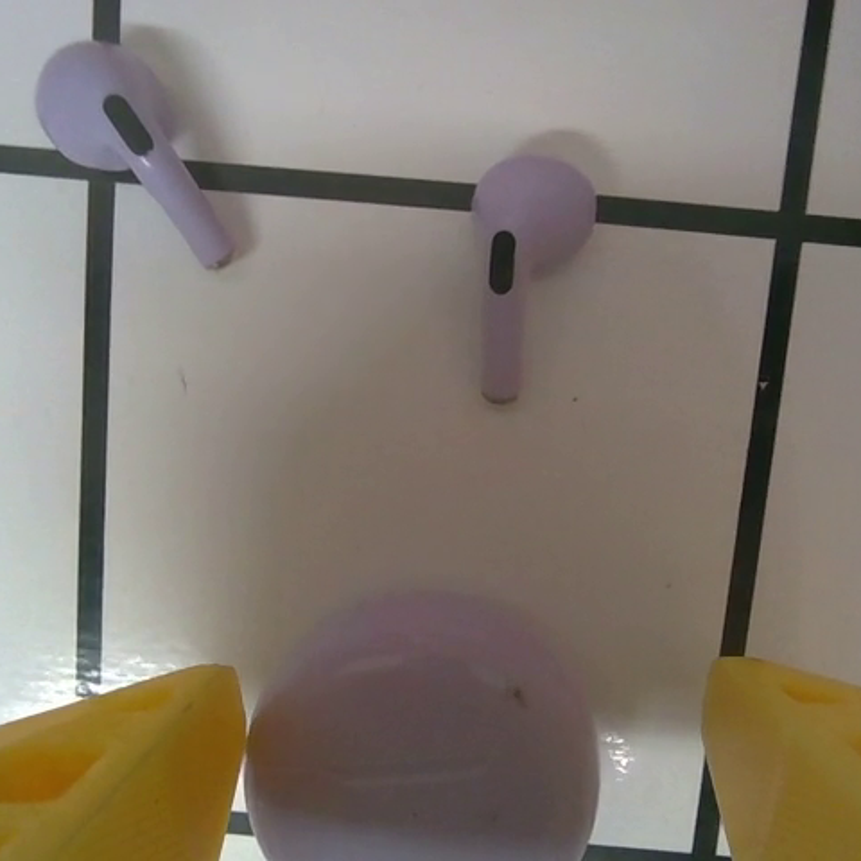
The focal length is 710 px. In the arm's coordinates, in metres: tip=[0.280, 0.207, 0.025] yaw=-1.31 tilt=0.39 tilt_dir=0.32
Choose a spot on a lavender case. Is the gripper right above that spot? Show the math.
Lavender case: at (422, 736)
Going straight down, the gripper lands at: (472, 699)
Offset right in the image ≈ -0.006 m
Offset up in the image ≈ -0.005 m
Image right, in the arm's axes = (cos(yaw), sin(yaw)) = (cos(-1.31), sin(-1.31)) = (0.258, -0.966)
Image up, in the arm's axes = (-sin(yaw), cos(yaw)) = (0.966, 0.258)
Move = offset right · image right + offset up · image up = -0.006 · (0.258, -0.966) + (-0.005) · (0.966, 0.258) = (-0.006, 0.005) m
Goal = tip + move = (0.280, 0.207) + (-0.006, 0.005) = (0.274, 0.212) m
Distance to move = √((-0.006)² + 0.005²) = 0.008 m
Lined up (within 0.02 m)? 0.008 < 0.02, so yes
